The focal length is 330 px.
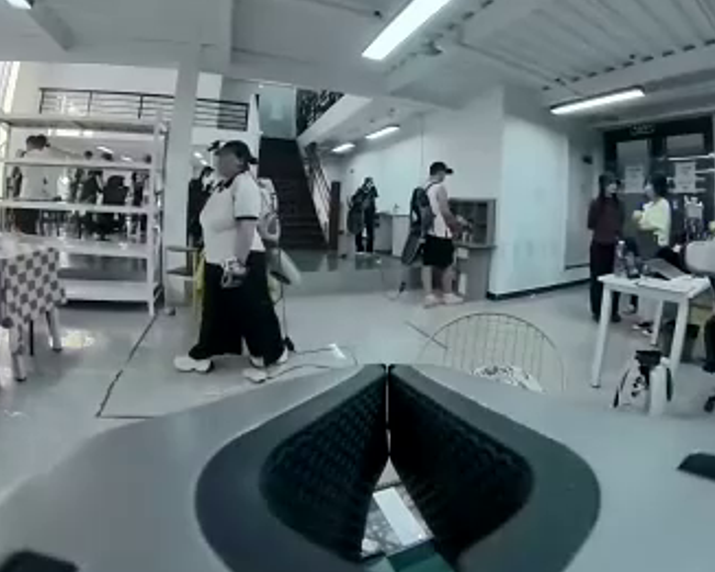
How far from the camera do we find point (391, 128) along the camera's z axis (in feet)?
16.258

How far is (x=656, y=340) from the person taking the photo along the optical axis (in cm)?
227.8

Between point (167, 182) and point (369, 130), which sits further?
point (369, 130)

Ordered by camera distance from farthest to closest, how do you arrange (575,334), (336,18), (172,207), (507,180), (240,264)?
(507,180)
(172,207)
(575,334)
(336,18)
(240,264)

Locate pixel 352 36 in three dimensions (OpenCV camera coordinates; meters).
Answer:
(-0.105, -2.373, 2.582)

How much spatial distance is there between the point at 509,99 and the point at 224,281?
3.786 m

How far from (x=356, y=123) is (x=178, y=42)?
274.3 centimetres

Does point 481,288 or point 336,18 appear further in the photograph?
point 481,288

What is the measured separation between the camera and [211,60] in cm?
289.3

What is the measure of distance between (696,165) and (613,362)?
3317 mm

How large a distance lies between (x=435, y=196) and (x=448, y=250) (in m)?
0.632

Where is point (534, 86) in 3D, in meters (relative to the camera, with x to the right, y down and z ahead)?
(2.253, -2.466, 3.305)

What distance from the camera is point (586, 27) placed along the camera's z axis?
6.083 feet

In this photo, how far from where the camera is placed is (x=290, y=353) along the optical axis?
256.1cm

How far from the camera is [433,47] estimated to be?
215.7 cm

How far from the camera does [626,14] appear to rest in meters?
1.529

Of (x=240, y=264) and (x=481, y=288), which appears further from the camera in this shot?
(x=481, y=288)

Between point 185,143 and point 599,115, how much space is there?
5.572 m

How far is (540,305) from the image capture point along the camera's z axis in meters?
3.668

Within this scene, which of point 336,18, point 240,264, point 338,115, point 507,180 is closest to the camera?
point 240,264

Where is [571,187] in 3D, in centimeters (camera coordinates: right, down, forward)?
(311.7, -132.0, 405.9)

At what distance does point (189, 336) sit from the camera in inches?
104.91

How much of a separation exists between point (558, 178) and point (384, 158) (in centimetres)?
289.1
